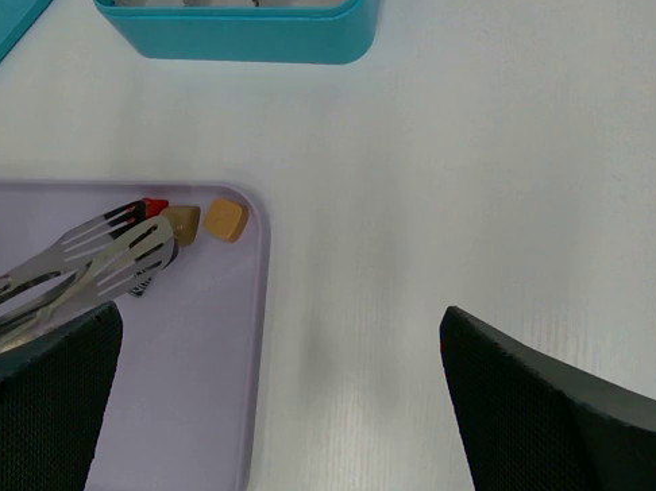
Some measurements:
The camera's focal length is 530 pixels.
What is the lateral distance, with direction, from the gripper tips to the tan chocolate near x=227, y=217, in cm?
Roughly 3.7 centimetres to the left for the tan chocolate near x=227, y=217.
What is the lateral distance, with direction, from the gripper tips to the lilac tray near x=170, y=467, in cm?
Roughly 7.3 centimetres to the left for the lilac tray near x=170, y=467.
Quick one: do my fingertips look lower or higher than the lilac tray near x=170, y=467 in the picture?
The fingertips are higher in the picture.
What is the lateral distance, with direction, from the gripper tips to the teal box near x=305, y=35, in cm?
Roughly 1.3 centimetres to the right for the teal box near x=305, y=35.
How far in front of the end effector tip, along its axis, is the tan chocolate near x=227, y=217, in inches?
Looks like 6.1 inches.
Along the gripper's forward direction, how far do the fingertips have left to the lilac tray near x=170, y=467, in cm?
About 2.9 centimetres, forward only.
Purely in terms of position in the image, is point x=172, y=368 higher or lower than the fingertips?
In the image, point x=172, y=368 appears lower than the fingertips.
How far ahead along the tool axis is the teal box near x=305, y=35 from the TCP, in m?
0.232 metres or so.
